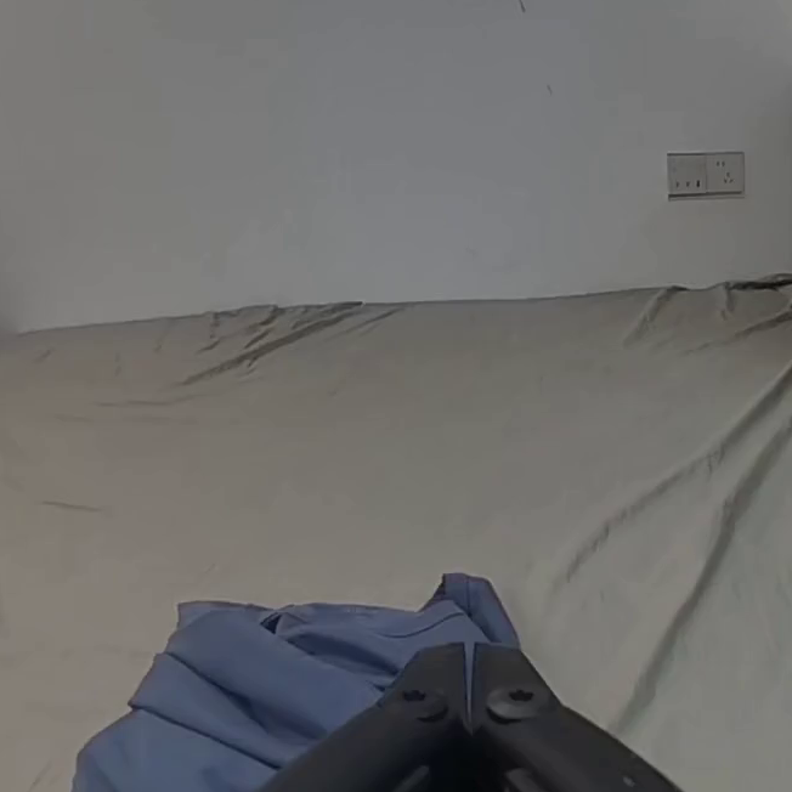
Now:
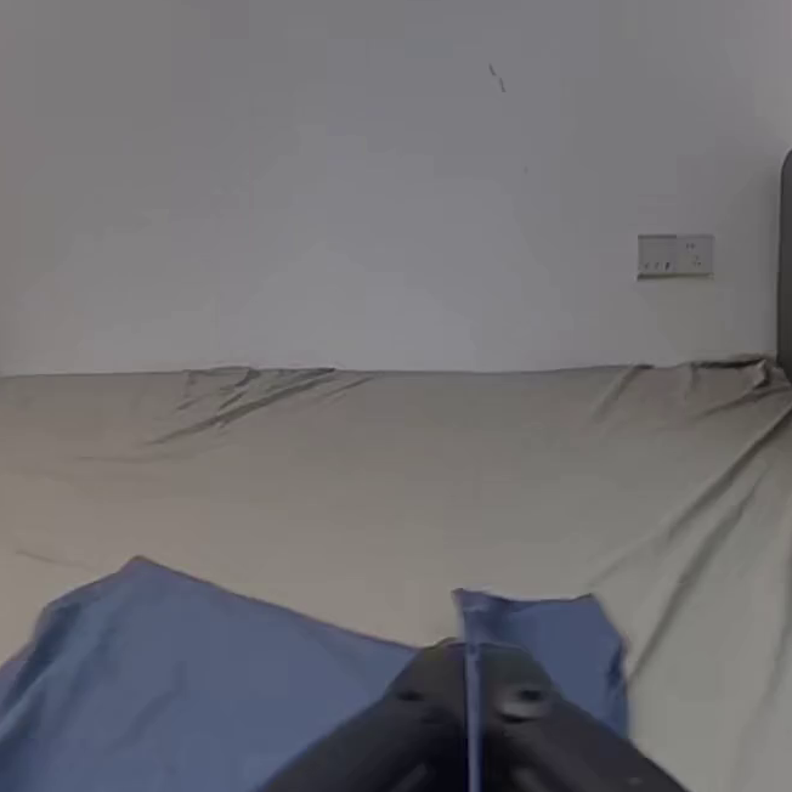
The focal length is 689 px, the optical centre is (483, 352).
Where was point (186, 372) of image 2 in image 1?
[208, 315]
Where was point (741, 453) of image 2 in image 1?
[784, 373]
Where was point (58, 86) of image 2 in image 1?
[62, 36]
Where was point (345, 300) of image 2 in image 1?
[368, 233]
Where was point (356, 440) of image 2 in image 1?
[387, 371]
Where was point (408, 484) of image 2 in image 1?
[444, 412]
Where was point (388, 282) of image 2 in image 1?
[411, 212]
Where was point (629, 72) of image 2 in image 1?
out of view
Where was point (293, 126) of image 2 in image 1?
[305, 58]
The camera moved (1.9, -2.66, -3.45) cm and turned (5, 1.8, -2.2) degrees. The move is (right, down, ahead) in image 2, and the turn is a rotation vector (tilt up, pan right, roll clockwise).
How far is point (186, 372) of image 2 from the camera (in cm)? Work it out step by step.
Same point in image 1: (208, 315)
Lens distortion: too large to triangulate
Estimated depth ≈ 154.6 cm
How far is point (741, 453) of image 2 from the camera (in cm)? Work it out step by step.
Same point in image 1: (784, 373)
Lens distortion: too large to triangulate
Estimated depth ≈ 100.9 cm
